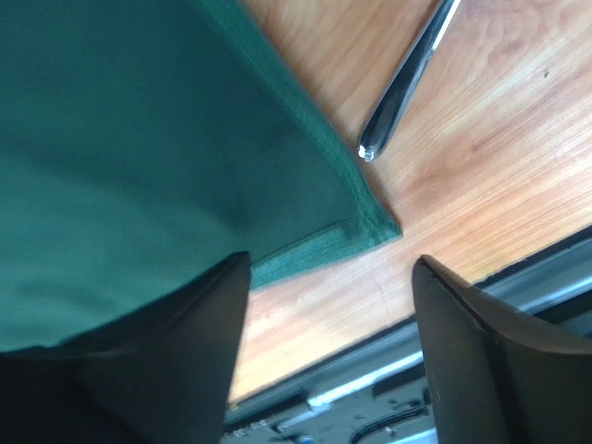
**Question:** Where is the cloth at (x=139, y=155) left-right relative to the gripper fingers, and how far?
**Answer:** Left 6 cm.

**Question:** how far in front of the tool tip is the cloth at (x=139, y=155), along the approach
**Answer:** 2 cm.

